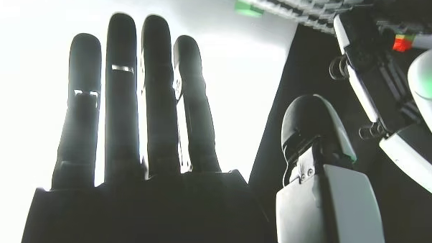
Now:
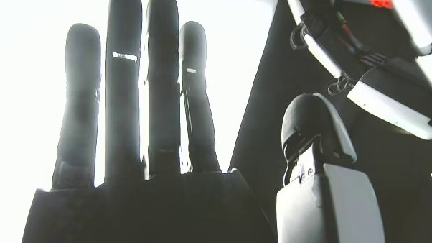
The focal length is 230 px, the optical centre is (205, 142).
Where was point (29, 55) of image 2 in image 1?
[56, 96]
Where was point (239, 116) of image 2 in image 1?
[253, 152]
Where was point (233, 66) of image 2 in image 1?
[247, 104]
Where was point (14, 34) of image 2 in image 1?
[44, 78]
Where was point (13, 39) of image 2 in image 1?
[43, 82]
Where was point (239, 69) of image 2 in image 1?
[253, 106]
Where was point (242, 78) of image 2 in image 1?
[256, 114]
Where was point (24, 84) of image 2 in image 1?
[49, 121]
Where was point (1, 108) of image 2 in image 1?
[27, 142]
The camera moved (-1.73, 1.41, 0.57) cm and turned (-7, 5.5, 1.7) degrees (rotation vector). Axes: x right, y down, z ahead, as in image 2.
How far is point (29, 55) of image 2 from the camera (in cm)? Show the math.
In image 1: (56, 96)
Lens distortion: too large to triangulate
Depth by eye ≈ 25.7 cm
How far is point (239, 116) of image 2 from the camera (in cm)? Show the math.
In image 1: (253, 152)
Lens distortion: small
With the camera's turn undone = (253, 152) rotated by (7, -5.5, -1.7) degrees = (230, 123)
Disparity in x = 230 − 239 = -9 px, too small to triangulate
Depth by eye ≈ 50.8 cm
